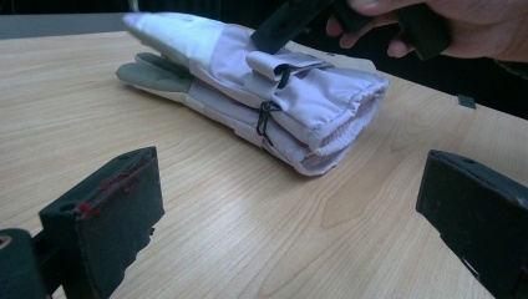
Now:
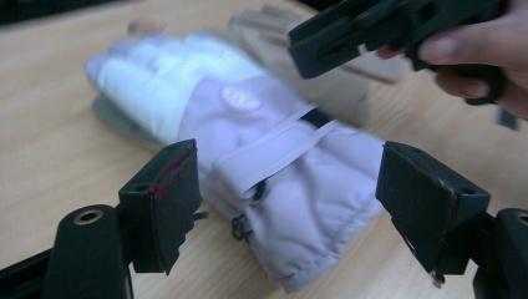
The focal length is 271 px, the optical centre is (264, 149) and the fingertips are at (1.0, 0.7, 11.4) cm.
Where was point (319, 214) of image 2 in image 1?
[334, 92]
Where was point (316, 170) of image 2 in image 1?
[326, 75]
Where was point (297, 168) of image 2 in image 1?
[310, 79]
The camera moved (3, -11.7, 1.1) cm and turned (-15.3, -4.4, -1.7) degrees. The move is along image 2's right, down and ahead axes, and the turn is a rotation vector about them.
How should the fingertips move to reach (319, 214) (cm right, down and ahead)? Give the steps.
Match in image 1: (334, 92)
Lens distortion: small
Without the rotation = (334, 92) rotated by (15.3, 4.4, 1.7) degrees = (368, 10)
Shift in y = 10 − 214 = -204 px
Pixels from centre = 10 − 149 = -139 px
Depth = (focal length × move down − pixels from centre × move ahead) ÷ shift = (271 × (-11.7) − (-139) × 1.1) ÷ (-204) = (-3170.7 − (-152.9)) ÷ (-204) = -3017.8 ÷ (-204) = 14.8 cm
Right of the camera = (x − centre x) × depth ÷ focal length = (319 − 264) × 14.8 ÷ 271 = 3.0 cm
Down from the camera = (y − centre y) × depth ÷ focal length = (214 − 149) × 14.8 ÷ 271 = 3.5 cm
From the fingertips = (right, down, depth) − fingertips = (3.0, 3.5, 14.8) − (1.0, 0.7, 11.4) = (2.0, 2.8, 3.4) cm
Between the fingers? no
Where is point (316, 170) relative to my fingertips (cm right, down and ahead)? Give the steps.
Match in image 1: (326, 75)
Lens distortion: small
Without the rotation = (326, 75) rotated by (15.3, 4.4, 1.7) degrees = (361, -11)
Shift in y = -11 − 170 = -181 px
Pixels from centre = -11 − 149 = -160 px
Depth = (focal length × move down − pixels from centre × move ahead) ÷ shift = (271 × (-11.7) − (-160) × 1.1) ÷ (-181) = (-3170.7 − (-176)) ÷ (-181) = -2994.7 ÷ (-181) = 16.5 cm
Right of the camera = (x − centre x) × depth ÷ focal length = (316 − 264) × 16.5 ÷ 271 = 3.2 cm
Down from the camera = (y − centre y) × depth ÷ focal length = (170 − 149) × 16.5 ÷ 271 = 1.3 cm
From the fingertips = (right, down, depth) − fingertips = (3.2, 1.3, 16.5) − (1.0, 0.7, 11.4) = (2.2, 0.6, 5.1) cm
Between the fingers? no
